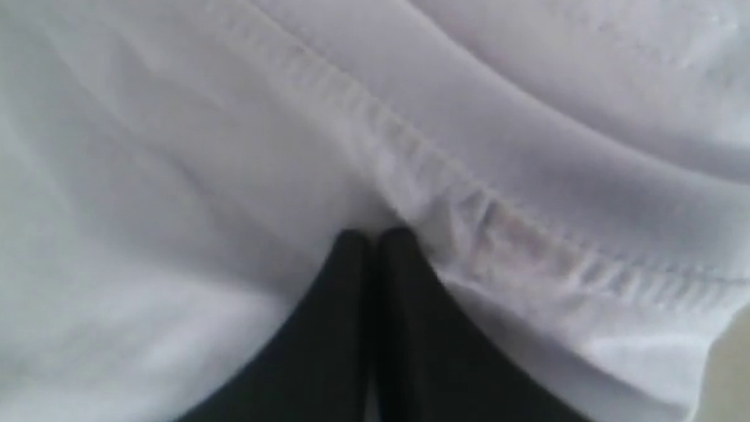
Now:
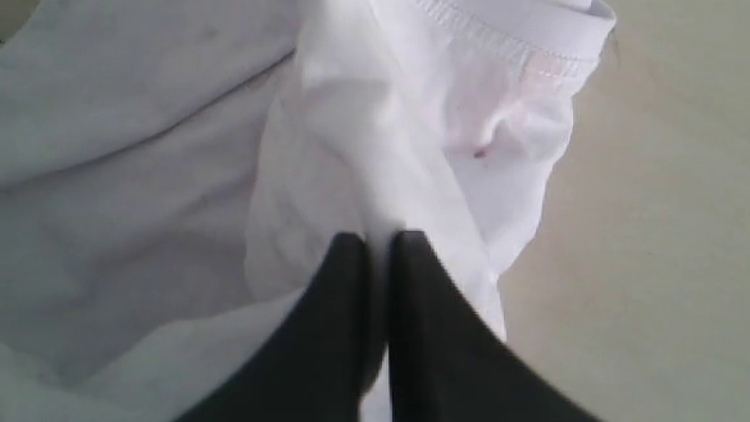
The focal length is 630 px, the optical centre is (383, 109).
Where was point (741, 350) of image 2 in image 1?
out of view
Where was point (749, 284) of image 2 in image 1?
out of view
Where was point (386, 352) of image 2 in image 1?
on the gripper
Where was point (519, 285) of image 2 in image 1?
out of view
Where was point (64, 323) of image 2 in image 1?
out of view
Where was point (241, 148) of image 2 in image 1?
out of view
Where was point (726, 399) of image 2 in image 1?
out of view
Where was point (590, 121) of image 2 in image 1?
out of view
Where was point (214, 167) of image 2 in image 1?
out of view
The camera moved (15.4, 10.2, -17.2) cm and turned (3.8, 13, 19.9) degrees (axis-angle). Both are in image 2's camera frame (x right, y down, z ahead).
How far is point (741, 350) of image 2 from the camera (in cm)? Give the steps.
In image 1: out of view, so can't triangulate
Depth: about 25.7 cm
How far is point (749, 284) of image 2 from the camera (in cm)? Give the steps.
In image 1: out of view, so can't triangulate
Depth: about 25.8 cm
